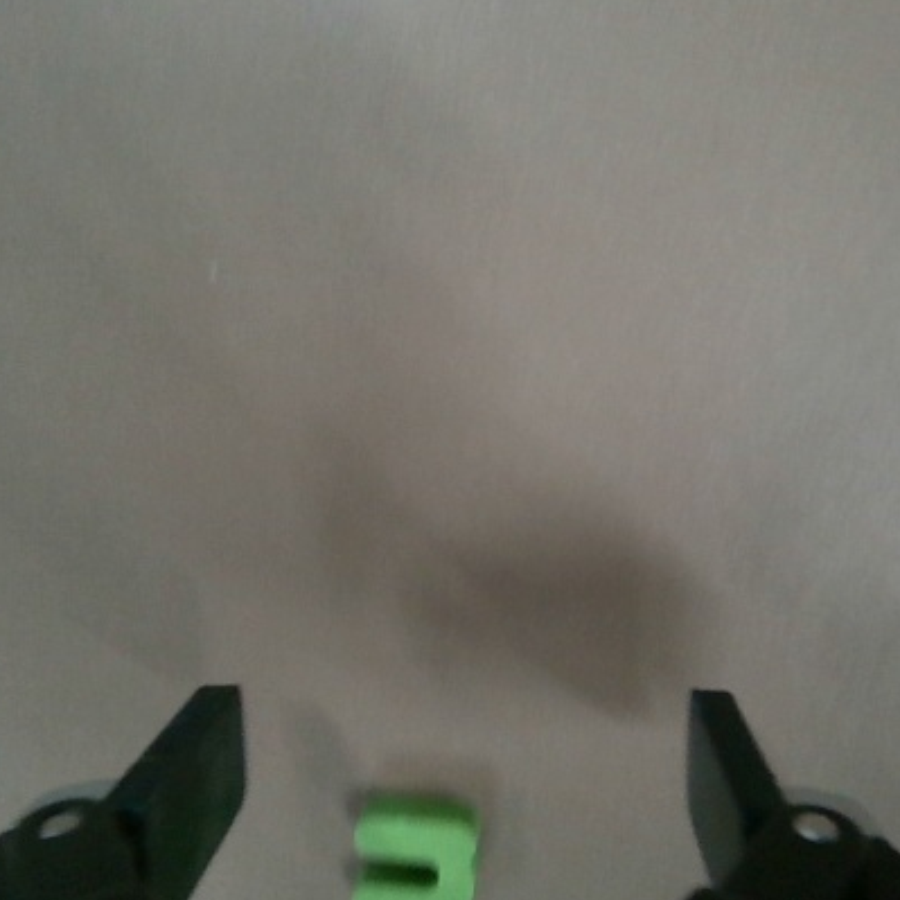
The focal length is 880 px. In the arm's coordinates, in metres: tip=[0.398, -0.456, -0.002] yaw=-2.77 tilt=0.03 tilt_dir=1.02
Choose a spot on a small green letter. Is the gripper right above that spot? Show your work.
Small green letter: at (413, 865)
Spot straight below the gripper: (465, 746)
Error right in the picture ≈ -0.010 m
Error up in the picture ≈ -0.024 m
Picture right, in the arm's axes = (cos(yaw), sin(yaw)) = (cos(-2.77), sin(-2.77)) = (-0.932, -0.363)
Picture up, in the arm's axes = (-sin(yaw), cos(yaw)) = (0.363, -0.932)
Move = error right × picture right + error up × picture up = -0.010 × (-0.932, -0.363) + (-0.024) × (0.363, -0.932) = (0.001, 0.026) m
Target = tip + move = (0.398, -0.456) + (0.001, 0.026) = (0.399, -0.430) m
Length of the move = √(0.001² + 0.026²) = 0.026 m
Lined up (within 0.02 m)? 0.026 ≥ 0.02, so no
